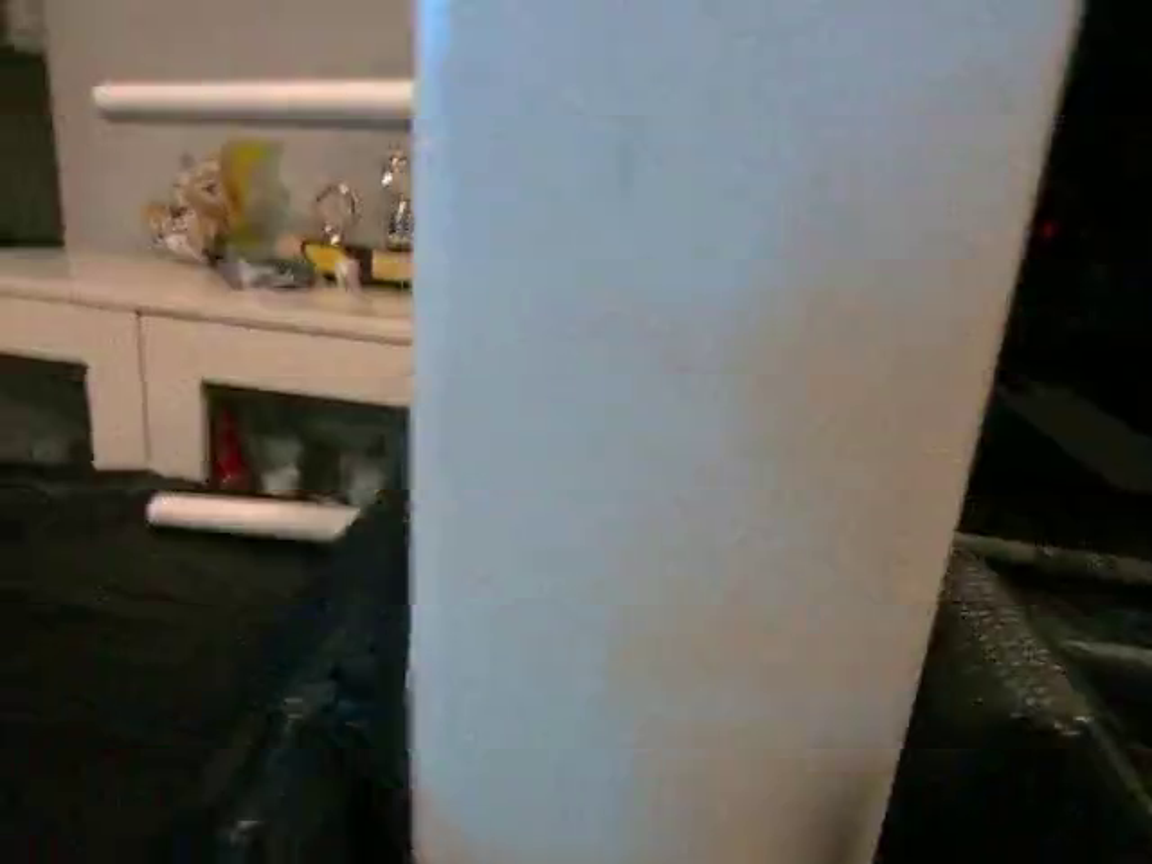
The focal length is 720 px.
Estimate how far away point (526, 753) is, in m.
0.064
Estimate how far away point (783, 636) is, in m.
0.061
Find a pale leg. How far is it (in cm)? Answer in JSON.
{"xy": [720, 434], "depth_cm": 5.6}
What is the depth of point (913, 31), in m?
0.048
